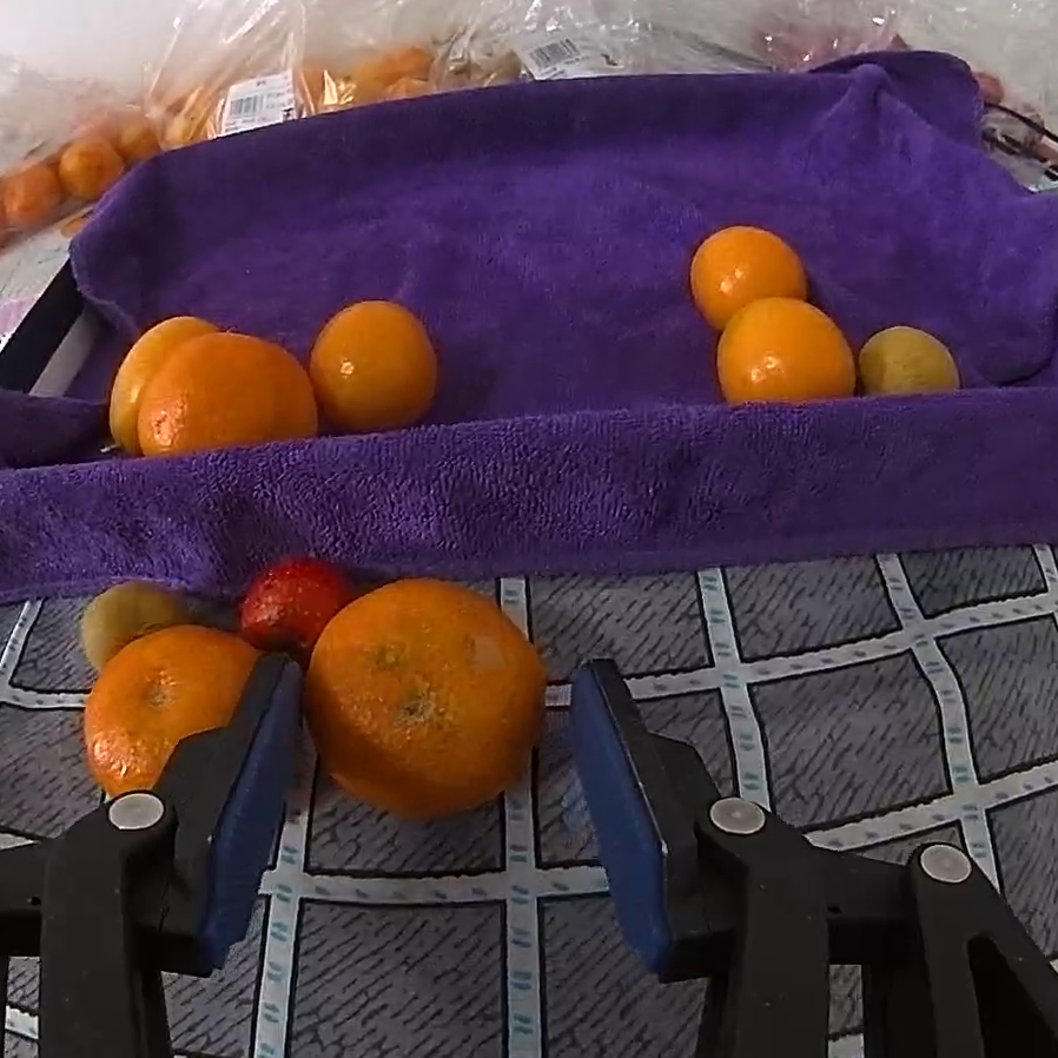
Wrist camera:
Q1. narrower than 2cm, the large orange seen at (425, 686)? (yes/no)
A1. no

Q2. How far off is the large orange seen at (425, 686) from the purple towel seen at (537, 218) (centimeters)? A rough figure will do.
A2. 19cm

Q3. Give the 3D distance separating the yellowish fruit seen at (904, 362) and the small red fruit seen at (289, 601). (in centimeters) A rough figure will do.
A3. 14cm

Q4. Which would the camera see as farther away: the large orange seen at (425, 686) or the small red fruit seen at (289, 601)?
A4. the small red fruit

